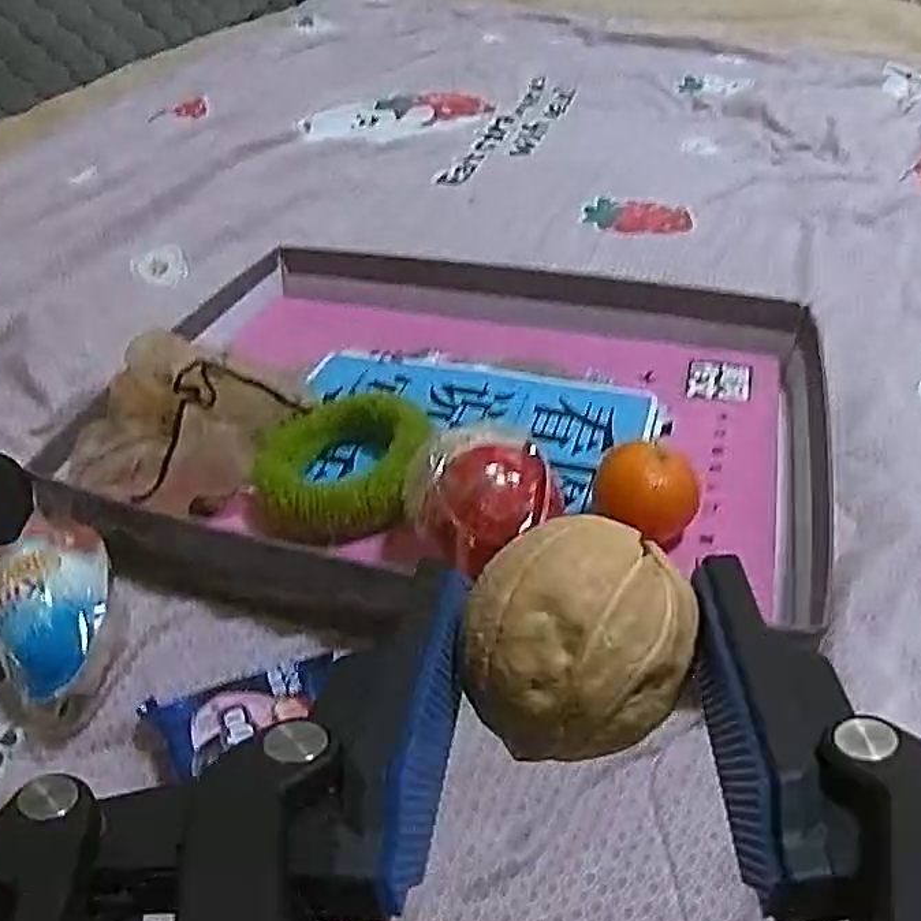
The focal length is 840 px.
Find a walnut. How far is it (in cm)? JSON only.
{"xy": [582, 637], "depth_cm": 10.0}
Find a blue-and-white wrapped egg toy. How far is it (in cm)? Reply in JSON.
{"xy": [53, 621], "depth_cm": 21.9}
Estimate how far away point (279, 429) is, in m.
0.33
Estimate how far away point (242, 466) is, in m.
0.31
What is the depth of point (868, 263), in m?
0.54
